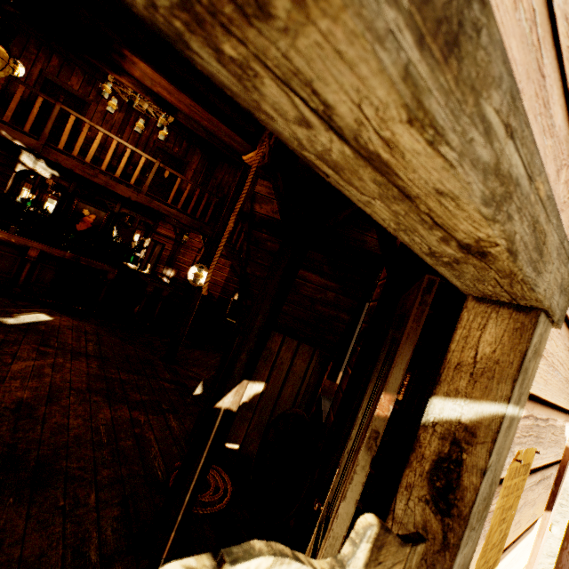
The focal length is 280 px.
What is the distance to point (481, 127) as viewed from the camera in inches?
11.7

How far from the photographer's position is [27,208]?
6824mm

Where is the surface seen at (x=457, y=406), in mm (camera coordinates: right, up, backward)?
(404, -286, -665)

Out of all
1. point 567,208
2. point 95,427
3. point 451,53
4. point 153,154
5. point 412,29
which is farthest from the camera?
point 153,154

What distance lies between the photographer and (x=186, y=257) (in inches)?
421

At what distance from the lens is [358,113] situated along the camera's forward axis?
25 cm

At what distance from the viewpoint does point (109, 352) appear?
4.82 m

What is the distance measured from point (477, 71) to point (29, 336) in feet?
18.8

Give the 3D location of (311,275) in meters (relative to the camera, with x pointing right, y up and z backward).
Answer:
(0.25, 0.08, -2.59)

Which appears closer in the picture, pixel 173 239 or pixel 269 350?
pixel 269 350

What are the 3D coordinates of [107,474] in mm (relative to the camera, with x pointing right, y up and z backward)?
(-1496, -1602, -2400)

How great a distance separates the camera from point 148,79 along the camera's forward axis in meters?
1.61

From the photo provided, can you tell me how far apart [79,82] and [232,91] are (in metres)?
11.5

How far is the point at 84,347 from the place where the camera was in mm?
4648

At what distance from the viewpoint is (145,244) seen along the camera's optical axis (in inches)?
340

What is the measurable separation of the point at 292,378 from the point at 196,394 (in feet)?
6.99

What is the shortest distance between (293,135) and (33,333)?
5.72 metres

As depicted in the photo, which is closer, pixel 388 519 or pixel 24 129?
pixel 388 519

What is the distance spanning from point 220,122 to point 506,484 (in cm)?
211

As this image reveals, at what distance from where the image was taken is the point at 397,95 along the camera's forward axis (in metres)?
0.22

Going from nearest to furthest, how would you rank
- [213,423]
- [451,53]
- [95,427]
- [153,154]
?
[451,53]
[213,423]
[95,427]
[153,154]

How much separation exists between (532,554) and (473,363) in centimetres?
165

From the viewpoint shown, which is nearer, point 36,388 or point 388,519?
point 388,519
